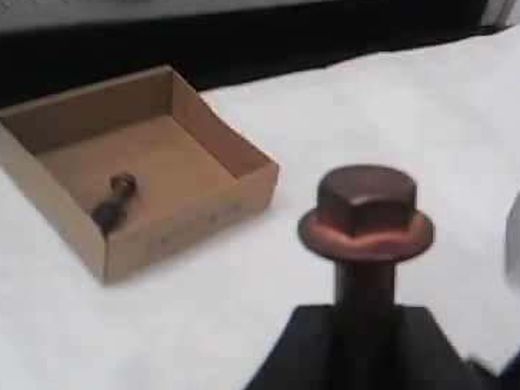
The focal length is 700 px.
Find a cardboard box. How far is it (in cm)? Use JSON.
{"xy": [145, 125], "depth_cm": 57.1}
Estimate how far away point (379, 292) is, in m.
0.099
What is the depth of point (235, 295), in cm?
47.8
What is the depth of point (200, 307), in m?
0.463
